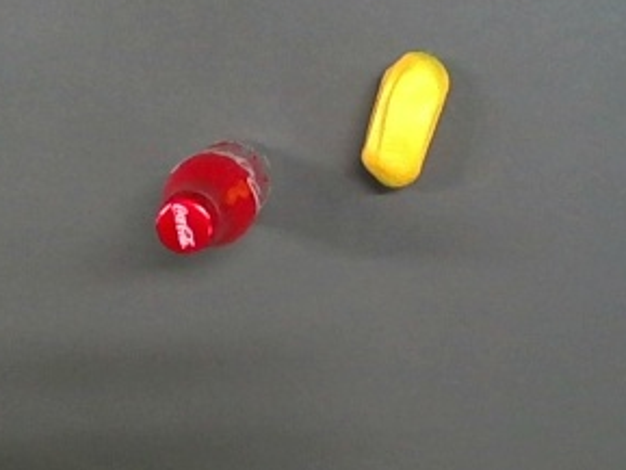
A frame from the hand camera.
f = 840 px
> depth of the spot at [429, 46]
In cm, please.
53.9 cm
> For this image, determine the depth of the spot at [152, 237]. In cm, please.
56.6 cm
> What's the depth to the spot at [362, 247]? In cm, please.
56.4 cm
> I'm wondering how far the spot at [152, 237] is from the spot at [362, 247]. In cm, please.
14.2 cm
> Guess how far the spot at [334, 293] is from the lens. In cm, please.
57.1 cm
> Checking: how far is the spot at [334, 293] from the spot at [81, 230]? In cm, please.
17.8 cm
